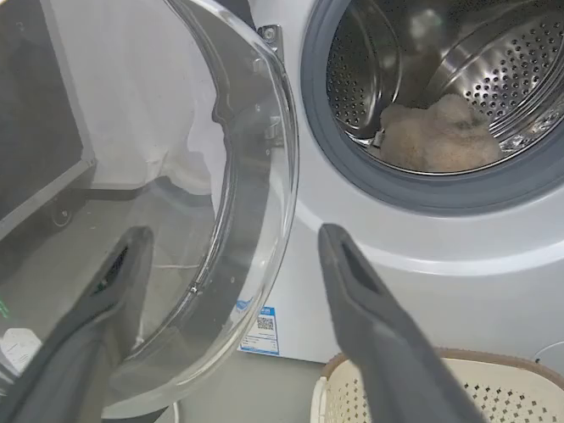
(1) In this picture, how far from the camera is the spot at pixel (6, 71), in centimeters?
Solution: Somewhere near 19.4 cm.
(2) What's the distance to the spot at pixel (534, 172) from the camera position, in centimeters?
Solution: Looks like 49.7 cm.
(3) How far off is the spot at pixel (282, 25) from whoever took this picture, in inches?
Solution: Roughly 18.1 in.
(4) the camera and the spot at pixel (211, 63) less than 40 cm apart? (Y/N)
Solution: Y
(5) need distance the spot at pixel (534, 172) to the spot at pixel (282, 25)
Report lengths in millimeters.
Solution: Around 331 mm.
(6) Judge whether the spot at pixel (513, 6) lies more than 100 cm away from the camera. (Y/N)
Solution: N
